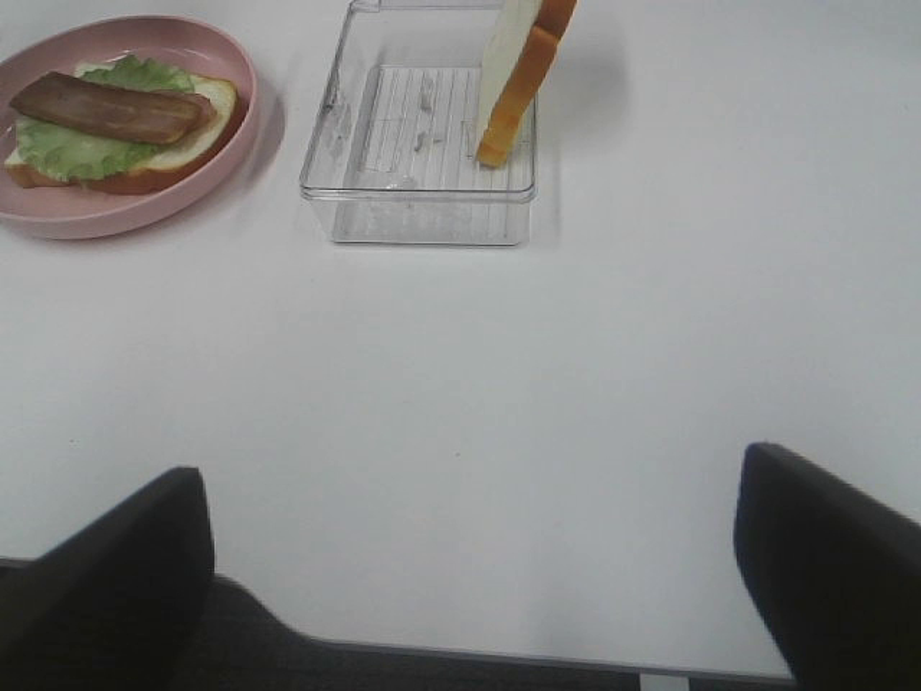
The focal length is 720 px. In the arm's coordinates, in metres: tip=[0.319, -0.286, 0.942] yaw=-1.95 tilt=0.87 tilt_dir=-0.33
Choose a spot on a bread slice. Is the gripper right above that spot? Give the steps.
Bread slice: at (520, 53)
Going straight down, the gripper lands at: (477, 634)
Offset right in the image: about 0.029 m
Offset up in the image: about 0.283 m
Image right, in the arm's axes = (cos(yaw), sin(yaw)) = (cos(-1.95), sin(-1.95)) = (-0.370, -0.929)
Image up, in the arm's axes = (-sin(yaw), cos(yaw)) = (0.929, -0.370)
Move = offset right * image right + offset up * image up = 0.029 * (-0.370, -0.929) + 0.283 * (0.929, -0.370) = (0.252, -0.132) m
Goal = tip + move = (0.319, -0.286) + (0.252, -0.132) = (0.571, -0.418) m
Distance to move = sqrt(0.252^2 + (-0.132)^2) = 0.284 m
Lined up (within 0.02 m)? 0.284 >= 0.02, so no
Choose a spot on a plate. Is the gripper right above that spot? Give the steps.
Plate: at (46, 212)
Going straight down, the gripper lands at: (477, 634)
Offset right in the image: about -0.261 m
Offset up in the image: about 0.248 m
Image right, in the arm's axes = (cos(yaw), sin(yaw)) = (cos(-1.95), sin(-1.95)) = (-0.370, -0.929)
Image up, in the arm's axes = (-sin(yaw), cos(yaw)) = (0.929, -0.370)
Move = offset right * image right + offset up * image up = -0.261 * (-0.370, -0.929) + 0.248 * (0.929, -0.370) = (0.327, 0.151) m
Goal = tip + move = (0.319, -0.286) + (0.327, 0.151) = (0.646, -0.135) m
Distance to move = sqrt(0.327^2 + 0.151^2) = 0.360 m
Lined up (within 0.02 m)? 0.360 >= 0.02, so no
